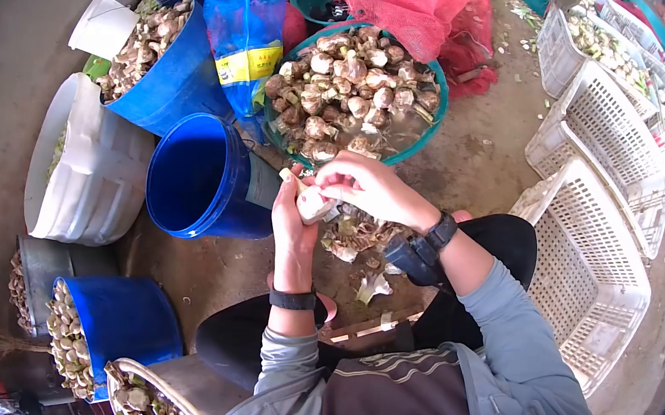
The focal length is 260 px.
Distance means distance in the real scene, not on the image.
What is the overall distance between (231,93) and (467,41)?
971 mm

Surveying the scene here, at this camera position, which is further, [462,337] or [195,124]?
[195,124]

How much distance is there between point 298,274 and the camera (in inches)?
13.63

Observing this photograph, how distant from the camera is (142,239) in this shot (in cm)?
106.1

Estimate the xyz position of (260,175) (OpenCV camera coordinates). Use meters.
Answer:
(-0.188, -0.084, 0.670)

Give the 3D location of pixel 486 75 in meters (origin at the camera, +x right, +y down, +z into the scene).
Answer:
(0.573, -0.479, 0.755)

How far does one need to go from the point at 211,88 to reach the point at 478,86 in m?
0.965

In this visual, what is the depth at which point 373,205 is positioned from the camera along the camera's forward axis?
30.9 cm

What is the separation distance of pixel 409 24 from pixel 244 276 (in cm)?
95.5

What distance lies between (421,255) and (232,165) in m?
0.432

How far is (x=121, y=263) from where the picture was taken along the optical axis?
43.66 inches

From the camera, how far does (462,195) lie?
0.766 metres

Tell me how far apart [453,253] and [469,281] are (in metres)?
0.047

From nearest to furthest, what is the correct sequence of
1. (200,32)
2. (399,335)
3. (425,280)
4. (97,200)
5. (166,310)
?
(425,280) < (399,335) < (200,32) < (97,200) < (166,310)

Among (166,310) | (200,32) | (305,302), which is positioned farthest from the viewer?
(166,310)

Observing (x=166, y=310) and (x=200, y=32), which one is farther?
(x=166, y=310)

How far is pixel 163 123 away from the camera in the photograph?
80.6 cm

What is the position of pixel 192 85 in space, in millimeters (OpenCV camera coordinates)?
(-474, -421, 739)

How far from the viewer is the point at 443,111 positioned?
0.637 m

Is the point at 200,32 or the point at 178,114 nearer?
the point at 200,32

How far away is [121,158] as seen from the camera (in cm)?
83.5

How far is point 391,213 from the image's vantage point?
0.304m

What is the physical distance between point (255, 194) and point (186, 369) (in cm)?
53.0
